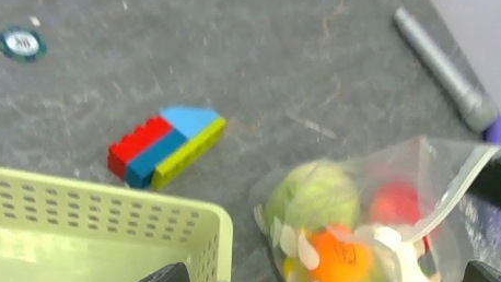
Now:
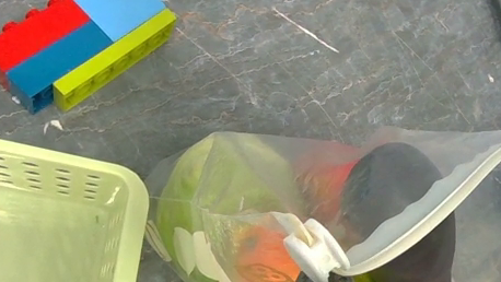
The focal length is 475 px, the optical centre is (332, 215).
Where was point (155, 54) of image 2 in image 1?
[212, 149]
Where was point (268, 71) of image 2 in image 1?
[289, 154]
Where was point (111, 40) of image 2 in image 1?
[187, 139]
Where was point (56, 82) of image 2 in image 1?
[157, 166]
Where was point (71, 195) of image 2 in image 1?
[171, 239]
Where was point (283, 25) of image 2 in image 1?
[295, 123]
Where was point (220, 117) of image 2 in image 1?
[260, 187]
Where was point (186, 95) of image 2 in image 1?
[235, 174]
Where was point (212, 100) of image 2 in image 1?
[253, 175]
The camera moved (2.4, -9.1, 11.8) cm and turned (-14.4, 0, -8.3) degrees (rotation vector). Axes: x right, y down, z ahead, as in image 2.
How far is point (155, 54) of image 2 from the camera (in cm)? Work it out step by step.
Same point in image 1: (212, 149)
Lens distortion: small
Without the rotation = (212, 149) rotated by (14.4, 0, 8.3) degrees = (224, 2)
Disparity in x = 224 − 155 = 69 px
Pixels from centre = 224 − 332 = -108 px
Depth = (focal length × move right − pixels from centre × move ahead) / disparity = (475 × 2.4 − (-108) × 11.8) / 69 = (1140 − (-1274.4)) / 69 = 2414.4 / 69 = 35.0 cm
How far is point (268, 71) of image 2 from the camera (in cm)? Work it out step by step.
Same point in image 1: (289, 154)
Lens distortion: small
Without the rotation = (289, 154) rotated by (14.4, 0, 8.3) degrees = (305, 20)
Disparity in y = 20 − 71 = -51 px
Pixels from centre = 20 − 215 = -195 px
Depth = (focal length × move down − pixels from centre × move ahead) / disparity = (475 × (-9.1) − (-195) × 11.8) / (-51) = (-4322.5 − (-2301)) / (-51) = -2021.5 / (-51) = 39.6 cm
